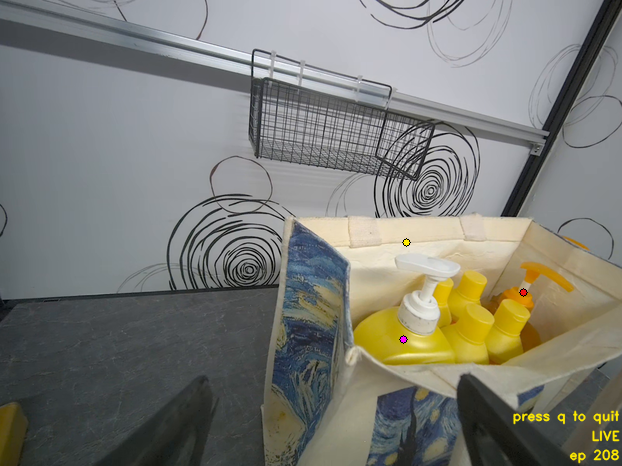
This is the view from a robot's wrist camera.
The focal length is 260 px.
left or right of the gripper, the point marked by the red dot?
Right
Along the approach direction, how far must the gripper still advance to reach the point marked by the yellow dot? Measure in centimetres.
21 cm
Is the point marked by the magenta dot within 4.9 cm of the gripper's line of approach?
Nope
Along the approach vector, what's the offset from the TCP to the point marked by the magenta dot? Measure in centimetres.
11 cm
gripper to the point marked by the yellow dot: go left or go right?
Right
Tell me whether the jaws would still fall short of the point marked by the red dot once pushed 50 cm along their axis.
Nope
